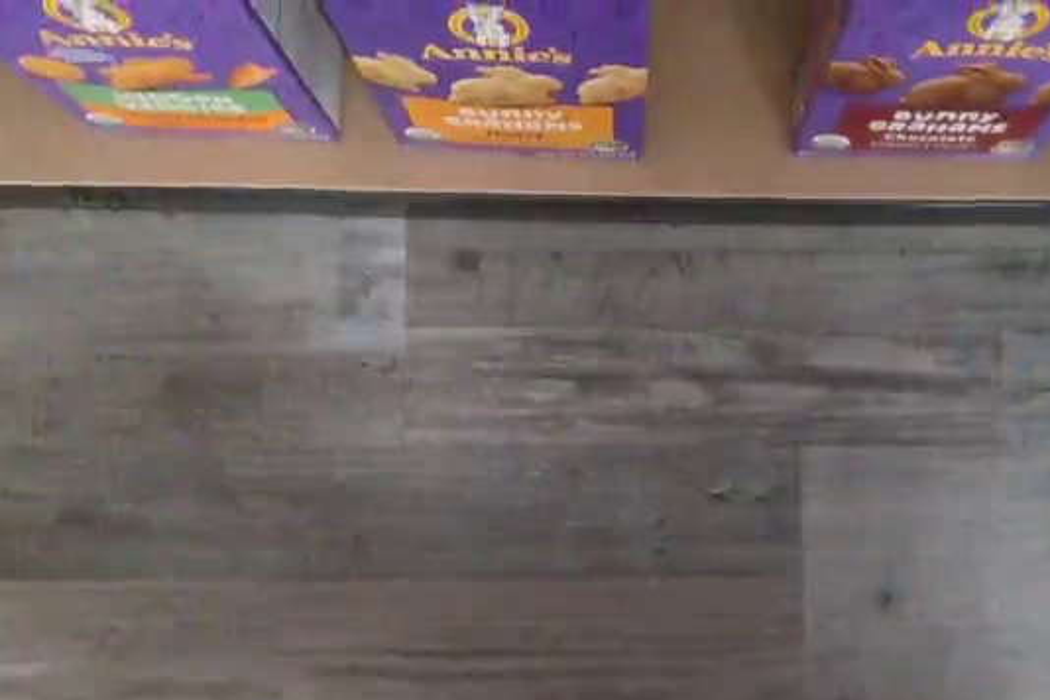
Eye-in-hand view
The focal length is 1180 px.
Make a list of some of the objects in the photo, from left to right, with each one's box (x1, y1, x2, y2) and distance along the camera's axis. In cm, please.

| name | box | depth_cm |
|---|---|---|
| purple snack box | [0, 0, 344, 140] | 56.1 |
| purple snack box | [324, 0, 651, 159] | 55.7 |

